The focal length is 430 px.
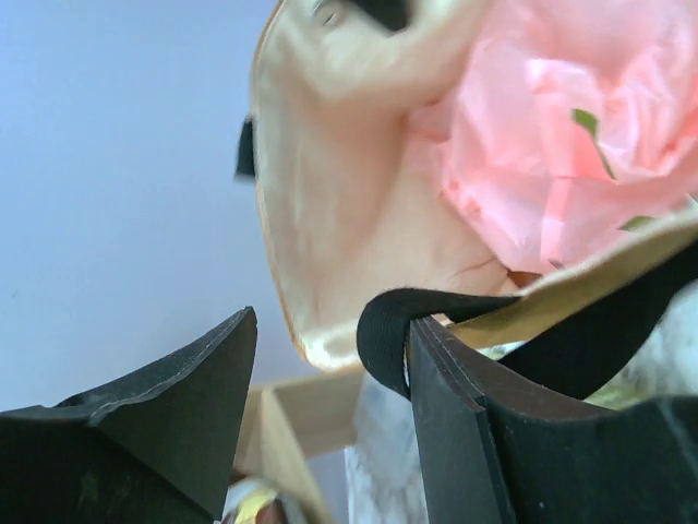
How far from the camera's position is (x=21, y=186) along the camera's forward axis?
0.566 meters

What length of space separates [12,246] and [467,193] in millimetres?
595

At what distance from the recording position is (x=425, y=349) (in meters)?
0.111

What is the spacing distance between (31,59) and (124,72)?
0.375 ft

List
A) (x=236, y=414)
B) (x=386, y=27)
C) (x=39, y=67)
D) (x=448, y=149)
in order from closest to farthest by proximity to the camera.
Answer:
1. (x=236, y=414)
2. (x=386, y=27)
3. (x=448, y=149)
4. (x=39, y=67)

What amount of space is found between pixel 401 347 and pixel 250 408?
51.4 cm

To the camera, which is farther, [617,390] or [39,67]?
[39,67]

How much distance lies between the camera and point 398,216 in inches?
12.05

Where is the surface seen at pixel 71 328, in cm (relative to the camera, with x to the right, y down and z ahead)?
(-39.6, 8.6, 59.7)

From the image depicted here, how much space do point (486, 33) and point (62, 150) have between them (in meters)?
0.599

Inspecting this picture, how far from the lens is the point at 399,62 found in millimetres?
245

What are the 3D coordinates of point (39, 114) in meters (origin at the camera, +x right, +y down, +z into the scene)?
(-0.430, -0.211, 0.581)

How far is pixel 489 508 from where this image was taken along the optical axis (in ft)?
0.235

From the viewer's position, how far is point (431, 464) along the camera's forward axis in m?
0.109

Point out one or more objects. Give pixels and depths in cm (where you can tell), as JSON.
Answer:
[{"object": "black strap", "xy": [382, 328], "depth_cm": 14.8}, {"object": "pink bag", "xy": [567, 142]}]

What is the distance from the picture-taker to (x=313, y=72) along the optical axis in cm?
23.4

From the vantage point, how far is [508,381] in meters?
0.085

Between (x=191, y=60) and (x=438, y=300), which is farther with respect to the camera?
(x=191, y=60)
